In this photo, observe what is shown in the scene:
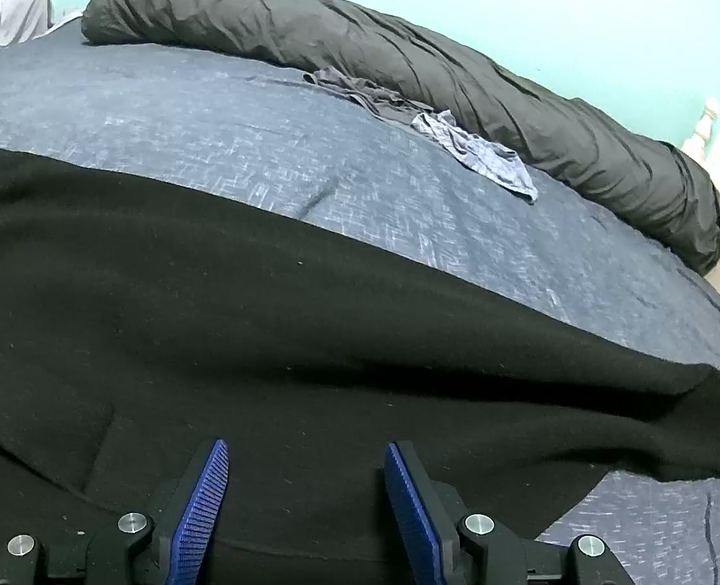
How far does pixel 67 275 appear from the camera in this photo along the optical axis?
12.2 centimetres

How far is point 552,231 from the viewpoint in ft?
1.646

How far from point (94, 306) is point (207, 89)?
440 millimetres

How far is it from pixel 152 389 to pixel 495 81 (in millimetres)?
908

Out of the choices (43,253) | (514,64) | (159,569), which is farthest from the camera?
(514,64)

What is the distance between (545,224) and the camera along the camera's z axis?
0.514 m

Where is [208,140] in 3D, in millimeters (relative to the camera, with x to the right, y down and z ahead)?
(-130, -140, 319)

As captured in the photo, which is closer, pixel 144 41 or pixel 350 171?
pixel 350 171

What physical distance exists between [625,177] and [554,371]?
0.876 meters

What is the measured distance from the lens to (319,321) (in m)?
0.147

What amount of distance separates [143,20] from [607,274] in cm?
93.0

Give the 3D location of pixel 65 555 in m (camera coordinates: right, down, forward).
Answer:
(-0.055, 0.050, 0.047)

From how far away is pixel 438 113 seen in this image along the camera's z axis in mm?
724

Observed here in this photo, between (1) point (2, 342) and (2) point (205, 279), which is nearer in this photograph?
(1) point (2, 342)

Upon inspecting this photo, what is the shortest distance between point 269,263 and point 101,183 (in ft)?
0.320

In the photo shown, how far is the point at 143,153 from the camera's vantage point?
0.271m

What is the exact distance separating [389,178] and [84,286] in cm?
31.9

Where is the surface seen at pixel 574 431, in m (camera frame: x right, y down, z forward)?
(0.107, 0.063, 0.163)

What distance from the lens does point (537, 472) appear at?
0.151 m

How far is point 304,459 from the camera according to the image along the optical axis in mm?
120

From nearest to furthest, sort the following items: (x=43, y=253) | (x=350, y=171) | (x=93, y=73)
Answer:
(x=43, y=253)
(x=350, y=171)
(x=93, y=73)

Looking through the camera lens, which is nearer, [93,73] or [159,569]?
[159,569]

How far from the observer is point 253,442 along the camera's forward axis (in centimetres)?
11.8
